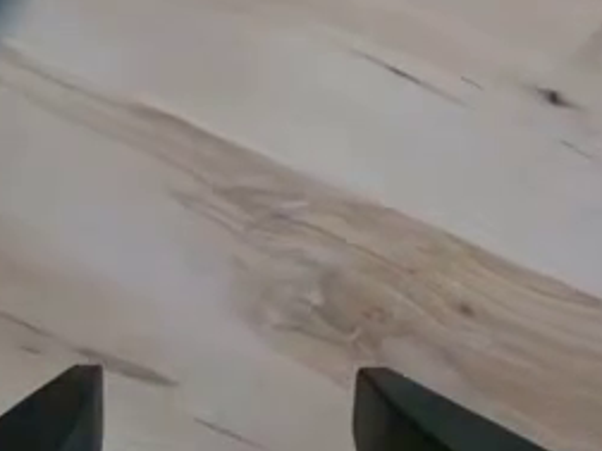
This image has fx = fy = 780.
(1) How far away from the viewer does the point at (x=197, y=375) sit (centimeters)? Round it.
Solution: 18
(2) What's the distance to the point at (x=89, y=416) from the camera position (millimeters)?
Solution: 85
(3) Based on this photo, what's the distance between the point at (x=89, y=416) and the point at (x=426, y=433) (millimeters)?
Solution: 37
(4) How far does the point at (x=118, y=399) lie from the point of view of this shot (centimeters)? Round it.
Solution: 17
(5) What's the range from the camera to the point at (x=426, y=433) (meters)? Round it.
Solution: 0.09
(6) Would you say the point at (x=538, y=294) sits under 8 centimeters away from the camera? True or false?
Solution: False
